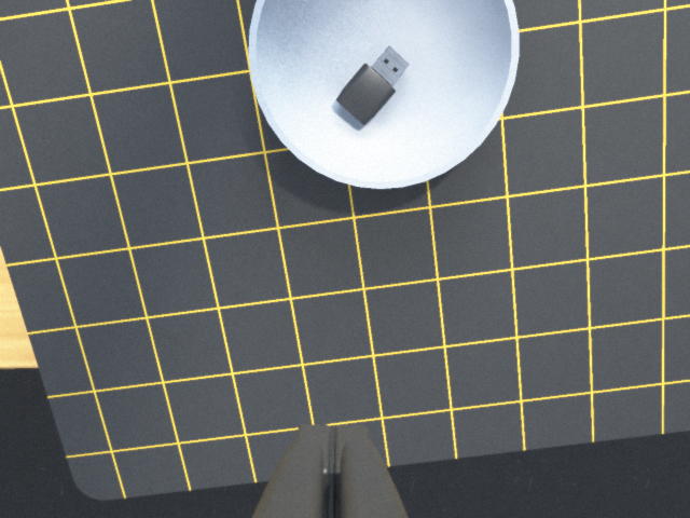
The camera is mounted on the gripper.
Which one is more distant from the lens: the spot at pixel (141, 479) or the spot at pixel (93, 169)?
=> I think the spot at pixel (141, 479).
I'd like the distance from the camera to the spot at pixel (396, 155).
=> 29.5 cm from the camera.
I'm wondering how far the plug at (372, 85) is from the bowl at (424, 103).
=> They're about 2.6 cm apart.
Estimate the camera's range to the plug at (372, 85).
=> That's 28.7 cm.
